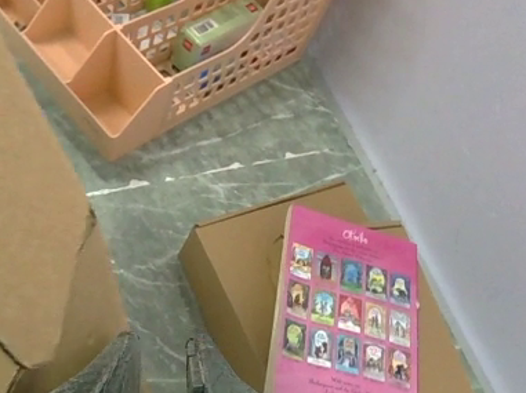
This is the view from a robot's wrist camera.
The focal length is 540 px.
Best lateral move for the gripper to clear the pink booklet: left.
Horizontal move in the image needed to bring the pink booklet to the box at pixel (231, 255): left.
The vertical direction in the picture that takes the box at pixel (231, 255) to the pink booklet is down.
